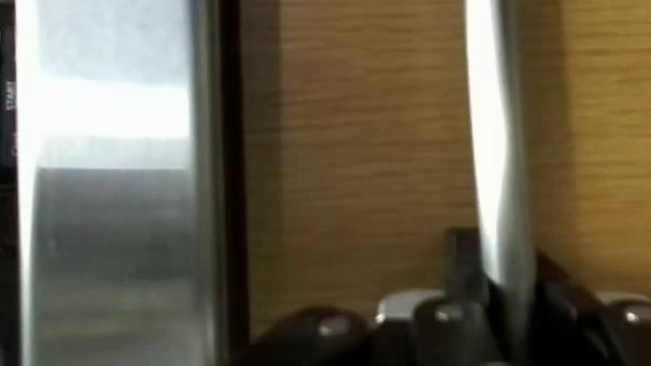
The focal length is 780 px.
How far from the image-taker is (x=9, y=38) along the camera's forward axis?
1.205 ft

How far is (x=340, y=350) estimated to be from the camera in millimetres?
115

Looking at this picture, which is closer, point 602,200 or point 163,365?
point 163,365

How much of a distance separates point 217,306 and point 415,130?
0.193ft

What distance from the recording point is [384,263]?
0.546 feet

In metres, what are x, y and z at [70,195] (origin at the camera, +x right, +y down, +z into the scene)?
(-0.048, 0.002, 0.148)

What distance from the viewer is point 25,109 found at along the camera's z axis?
151 mm

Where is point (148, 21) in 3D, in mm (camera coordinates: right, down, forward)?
(-34, -31, 154)

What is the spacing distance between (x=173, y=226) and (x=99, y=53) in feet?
0.120

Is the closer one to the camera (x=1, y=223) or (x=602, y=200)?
(x=602, y=200)

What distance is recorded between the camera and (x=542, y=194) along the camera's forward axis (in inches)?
6.87

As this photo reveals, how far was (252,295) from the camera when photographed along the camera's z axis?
16.7 cm

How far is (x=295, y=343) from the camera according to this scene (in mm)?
117

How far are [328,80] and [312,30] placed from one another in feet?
0.040

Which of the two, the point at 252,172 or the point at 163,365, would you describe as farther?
the point at 252,172

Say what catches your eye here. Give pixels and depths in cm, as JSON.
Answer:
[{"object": "bar handle", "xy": [487, 62], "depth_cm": 14.4}]

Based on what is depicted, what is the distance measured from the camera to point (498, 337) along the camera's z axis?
141 millimetres
